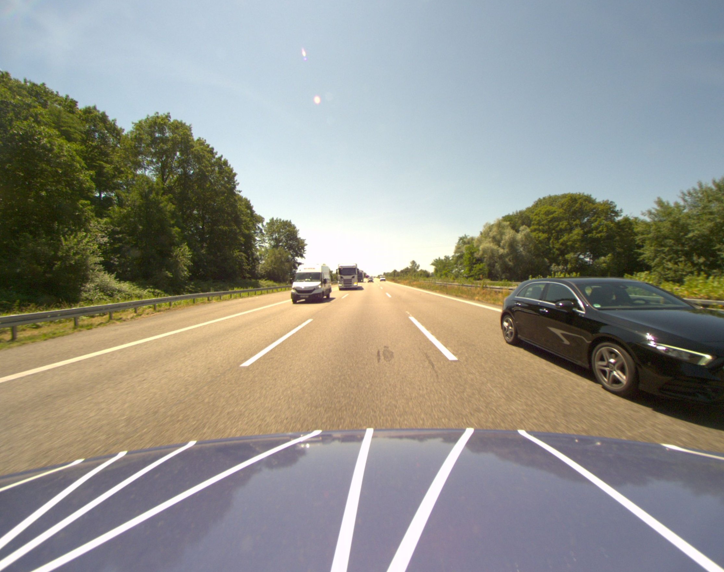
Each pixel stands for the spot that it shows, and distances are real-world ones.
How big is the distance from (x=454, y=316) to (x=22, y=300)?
89.2 feet

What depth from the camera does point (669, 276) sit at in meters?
30.5

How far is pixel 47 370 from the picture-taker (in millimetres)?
6058

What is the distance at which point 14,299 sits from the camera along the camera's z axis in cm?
1956

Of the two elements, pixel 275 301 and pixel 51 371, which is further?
pixel 275 301

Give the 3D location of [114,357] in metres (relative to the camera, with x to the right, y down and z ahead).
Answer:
(-5.64, 1.63, 6.94)

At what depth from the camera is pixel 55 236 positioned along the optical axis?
25915mm

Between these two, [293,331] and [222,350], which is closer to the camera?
[222,350]

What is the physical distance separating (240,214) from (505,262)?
62975 millimetres

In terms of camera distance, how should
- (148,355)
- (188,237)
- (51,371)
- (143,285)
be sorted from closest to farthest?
(51,371)
(148,355)
(143,285)
(188,237)

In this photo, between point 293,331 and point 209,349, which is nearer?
point 209,349

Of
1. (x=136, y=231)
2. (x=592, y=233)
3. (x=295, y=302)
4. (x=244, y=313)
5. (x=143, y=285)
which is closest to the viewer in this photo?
(x=244, y=313)

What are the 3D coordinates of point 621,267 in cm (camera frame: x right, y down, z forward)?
(6261, -441, 6928)

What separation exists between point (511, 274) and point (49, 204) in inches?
3248

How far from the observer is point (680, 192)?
29.3 m

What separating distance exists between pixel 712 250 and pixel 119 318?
47643 millimetres

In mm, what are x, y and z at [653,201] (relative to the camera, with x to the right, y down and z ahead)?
(34349, -9933, 33571)

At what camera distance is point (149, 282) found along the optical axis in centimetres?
3384

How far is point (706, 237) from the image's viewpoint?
27446 millimetres

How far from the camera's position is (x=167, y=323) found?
41.3ft

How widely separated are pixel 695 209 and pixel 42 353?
157 ft

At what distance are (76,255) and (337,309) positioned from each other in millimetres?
22202

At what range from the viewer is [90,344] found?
8.61 metres
